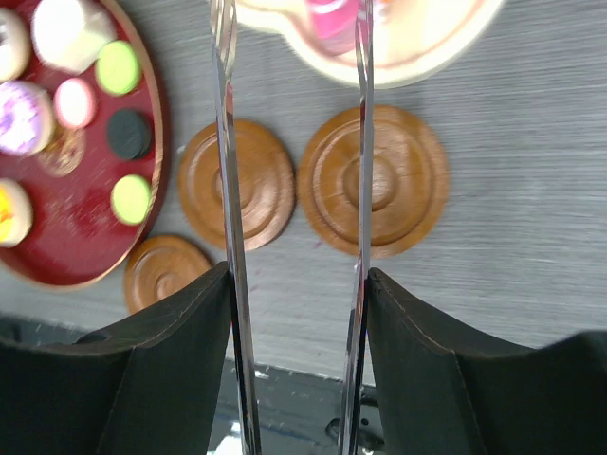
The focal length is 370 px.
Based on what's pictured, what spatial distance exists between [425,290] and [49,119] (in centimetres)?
38.3

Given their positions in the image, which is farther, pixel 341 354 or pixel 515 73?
pixel 341 354

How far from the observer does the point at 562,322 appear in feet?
0.799

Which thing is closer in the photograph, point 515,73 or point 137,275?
point 515,73

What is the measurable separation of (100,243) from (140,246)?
58mm

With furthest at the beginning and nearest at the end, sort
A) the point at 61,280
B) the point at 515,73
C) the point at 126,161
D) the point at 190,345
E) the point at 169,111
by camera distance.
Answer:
1. the point at 61,280
2. the point at 126,161
3. the point at 169,111
4. the point at 515,73
5. the point at 190,345

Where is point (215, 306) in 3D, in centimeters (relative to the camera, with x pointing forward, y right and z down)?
(11.7, -2.8, 2.5)

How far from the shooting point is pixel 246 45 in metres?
0.295

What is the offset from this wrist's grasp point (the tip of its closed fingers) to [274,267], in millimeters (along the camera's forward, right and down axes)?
(163, -23, 16)

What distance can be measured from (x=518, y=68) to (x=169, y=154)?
27.3cm

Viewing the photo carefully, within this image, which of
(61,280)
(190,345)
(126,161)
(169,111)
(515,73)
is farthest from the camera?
(61,280)

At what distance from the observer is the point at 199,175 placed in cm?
31.5

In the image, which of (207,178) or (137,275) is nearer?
(207,178)

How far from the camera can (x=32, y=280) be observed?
0.383m

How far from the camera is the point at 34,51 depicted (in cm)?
36.8

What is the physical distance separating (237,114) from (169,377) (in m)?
0.261

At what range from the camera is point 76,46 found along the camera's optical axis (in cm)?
31.8

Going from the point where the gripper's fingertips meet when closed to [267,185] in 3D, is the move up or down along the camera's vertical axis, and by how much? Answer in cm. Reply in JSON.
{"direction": "up", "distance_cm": 5.1}

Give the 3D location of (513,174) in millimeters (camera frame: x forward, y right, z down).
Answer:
(242, 137, -34)

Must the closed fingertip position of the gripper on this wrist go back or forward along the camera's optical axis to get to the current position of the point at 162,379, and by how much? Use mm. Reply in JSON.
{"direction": "back", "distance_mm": 75}

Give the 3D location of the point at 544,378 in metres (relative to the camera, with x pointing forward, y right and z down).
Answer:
(0.043, 0.028, 0.018)

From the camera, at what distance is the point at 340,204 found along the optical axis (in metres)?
0.277

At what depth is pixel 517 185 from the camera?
242mm

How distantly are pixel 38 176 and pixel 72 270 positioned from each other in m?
0.106

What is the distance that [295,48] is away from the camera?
10.54 inches

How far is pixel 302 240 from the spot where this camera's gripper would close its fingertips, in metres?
0.151

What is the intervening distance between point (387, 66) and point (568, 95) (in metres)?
0.112
